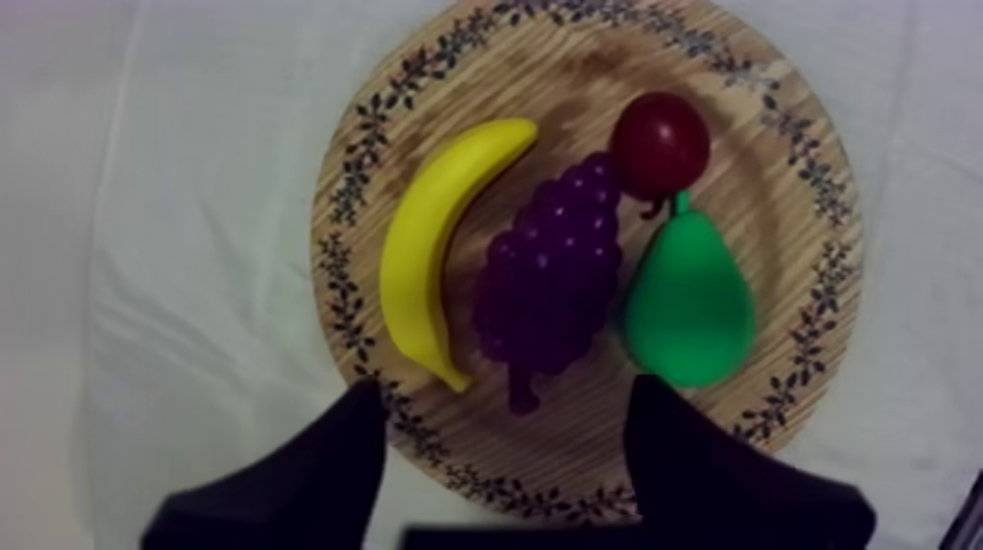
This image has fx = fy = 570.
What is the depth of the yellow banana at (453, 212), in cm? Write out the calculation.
Physical size ≈ 13.5 cm
Edges: (413, 361), (477, 126)
Size in pixels = sqrt((477 - 413)^2 + (361 - 126)^2) = 244 px
Depth = focal length * physical size / size in pixels = 570 * 13.5 / 244 = 31.5 cm
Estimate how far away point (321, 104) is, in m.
0.34
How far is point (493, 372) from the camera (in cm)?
33.7
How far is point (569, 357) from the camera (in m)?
0.28
